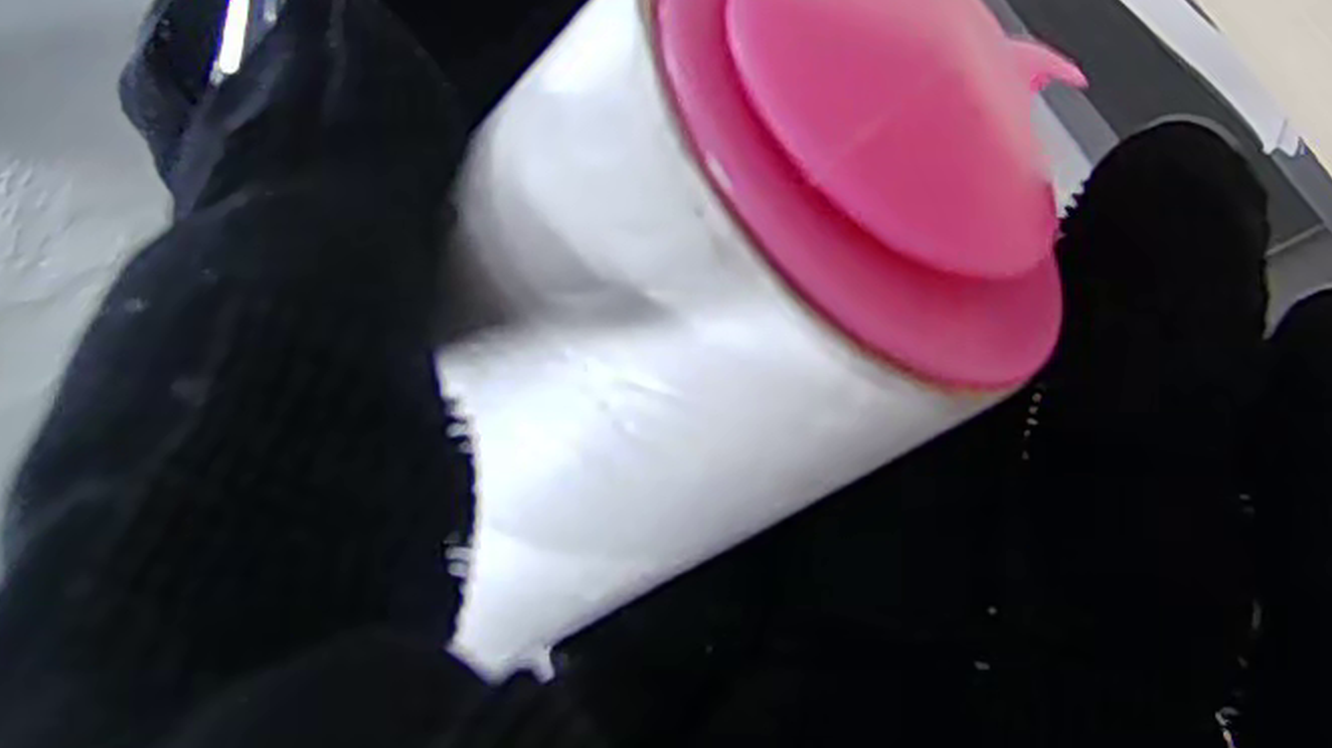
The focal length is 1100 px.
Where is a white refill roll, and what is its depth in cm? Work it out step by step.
Pixel: (669, 403)
Opposite edges: (505, 101), (737, 542)
Apparent span = sqrt((737 - 505)^2 + (542 - 101)^2) = 498 px
Physical span: about 4.5 cm
Distance = focal length * physical span / apparent span = 1100 * 4.5 / 498 = 9.9 cm
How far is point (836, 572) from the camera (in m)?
0.11
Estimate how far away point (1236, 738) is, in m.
0.10
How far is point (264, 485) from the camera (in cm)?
6.4
